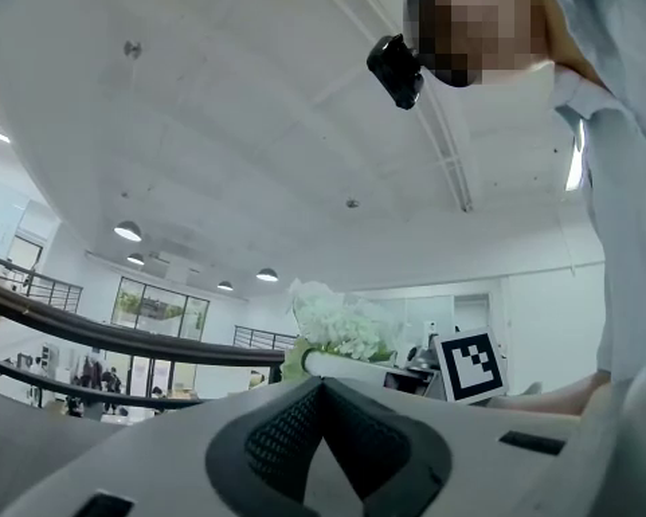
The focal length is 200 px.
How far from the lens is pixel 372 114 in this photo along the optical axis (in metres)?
2.160

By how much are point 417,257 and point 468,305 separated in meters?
2.397

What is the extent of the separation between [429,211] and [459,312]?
110.72 inches

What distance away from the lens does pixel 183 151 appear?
9.301ft

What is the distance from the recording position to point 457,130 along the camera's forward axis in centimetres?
186.7

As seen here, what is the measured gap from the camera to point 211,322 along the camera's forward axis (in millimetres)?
6124

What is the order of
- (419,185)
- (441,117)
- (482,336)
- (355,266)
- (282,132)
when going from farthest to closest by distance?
(355,266), (419,185), (282,132), (441,117), (482,336)

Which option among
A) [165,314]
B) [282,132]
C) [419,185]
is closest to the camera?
[282,132]

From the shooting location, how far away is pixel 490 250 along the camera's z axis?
106.04 inches

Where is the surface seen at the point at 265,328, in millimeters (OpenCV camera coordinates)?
(-1793, 2147, 5885)

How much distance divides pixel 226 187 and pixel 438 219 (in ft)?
13.424

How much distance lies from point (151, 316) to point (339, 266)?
631.5 cm

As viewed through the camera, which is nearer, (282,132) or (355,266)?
(282,132)

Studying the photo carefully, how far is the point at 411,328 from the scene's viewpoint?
4773 millimetres

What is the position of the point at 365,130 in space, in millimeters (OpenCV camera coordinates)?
(551, -1675, 2393)

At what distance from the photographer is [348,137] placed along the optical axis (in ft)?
8.333

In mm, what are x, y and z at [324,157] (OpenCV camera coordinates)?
(18, -1543, 2935)

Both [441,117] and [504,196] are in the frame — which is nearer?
[441,117]

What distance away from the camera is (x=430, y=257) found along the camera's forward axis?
3365 mm

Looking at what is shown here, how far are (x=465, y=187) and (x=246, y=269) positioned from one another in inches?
257.51

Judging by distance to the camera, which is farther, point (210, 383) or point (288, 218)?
point (210, 383)

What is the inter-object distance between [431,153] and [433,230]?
4.743ft

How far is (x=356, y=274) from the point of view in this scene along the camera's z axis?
430.2 centimetres
